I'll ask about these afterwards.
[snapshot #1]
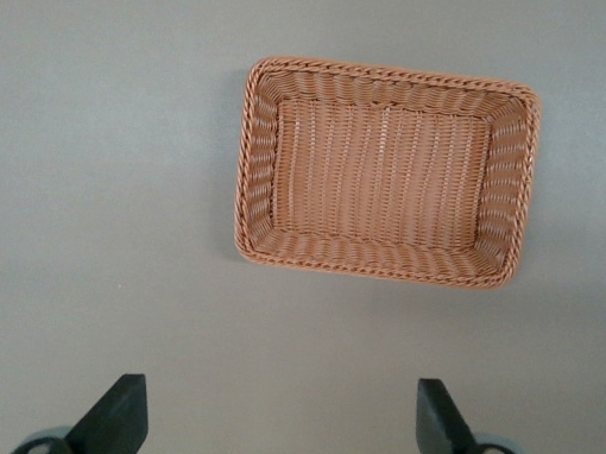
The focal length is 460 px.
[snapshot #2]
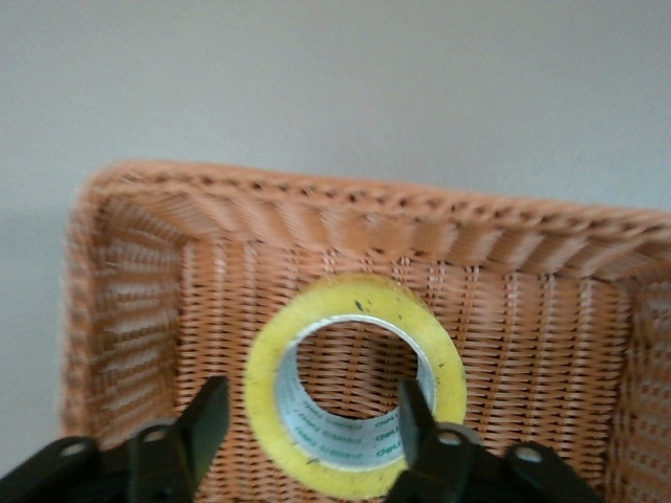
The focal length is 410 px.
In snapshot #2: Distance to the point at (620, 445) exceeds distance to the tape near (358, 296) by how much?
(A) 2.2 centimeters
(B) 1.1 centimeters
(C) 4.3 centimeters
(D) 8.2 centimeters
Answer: C
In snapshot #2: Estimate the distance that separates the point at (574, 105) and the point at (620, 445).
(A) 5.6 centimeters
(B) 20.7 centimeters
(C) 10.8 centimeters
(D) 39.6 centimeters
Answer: B
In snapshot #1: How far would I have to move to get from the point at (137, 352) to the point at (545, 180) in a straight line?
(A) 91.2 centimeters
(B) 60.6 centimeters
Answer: B
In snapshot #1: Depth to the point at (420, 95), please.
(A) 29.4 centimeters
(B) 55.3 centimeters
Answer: B
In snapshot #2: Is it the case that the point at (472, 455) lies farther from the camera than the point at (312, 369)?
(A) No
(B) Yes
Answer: A
